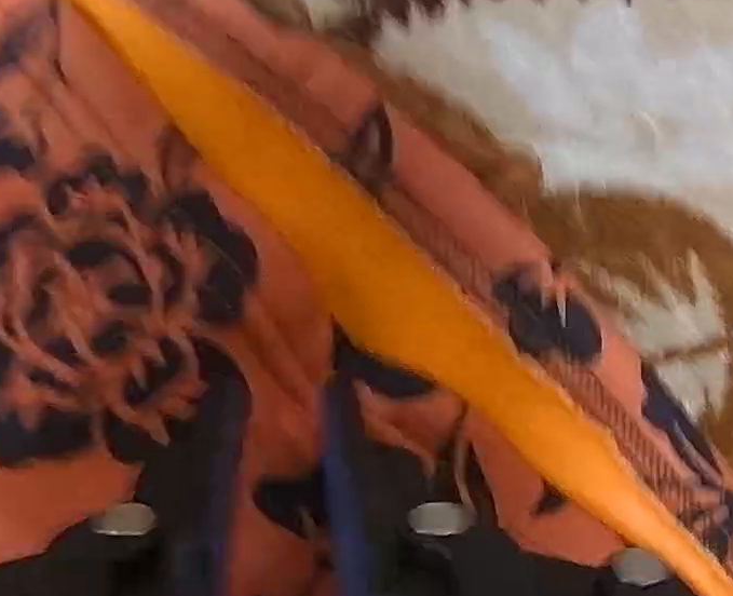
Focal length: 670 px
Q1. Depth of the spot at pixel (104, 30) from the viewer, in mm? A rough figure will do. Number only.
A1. 137

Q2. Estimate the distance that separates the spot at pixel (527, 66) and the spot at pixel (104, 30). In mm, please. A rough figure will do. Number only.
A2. 120

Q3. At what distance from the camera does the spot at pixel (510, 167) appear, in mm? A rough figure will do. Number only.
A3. 174

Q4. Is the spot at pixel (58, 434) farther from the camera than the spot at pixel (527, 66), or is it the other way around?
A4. spot at pixel (527, 66)

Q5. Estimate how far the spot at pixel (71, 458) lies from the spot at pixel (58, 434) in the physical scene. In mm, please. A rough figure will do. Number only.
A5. 5

